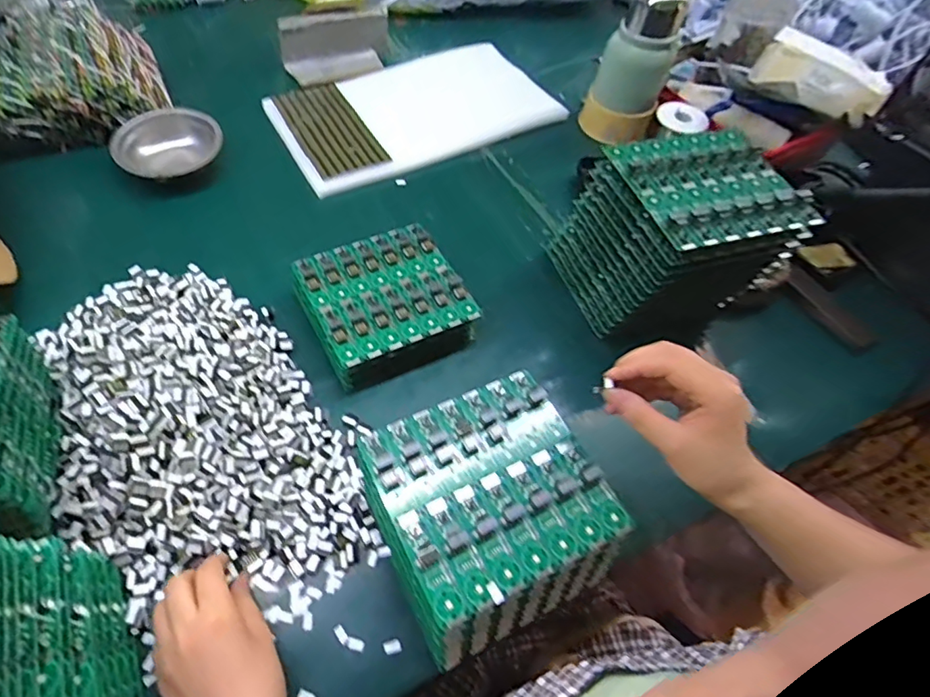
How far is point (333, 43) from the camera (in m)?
0.77
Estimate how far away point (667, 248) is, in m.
0.48
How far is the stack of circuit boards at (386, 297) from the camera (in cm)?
54.4
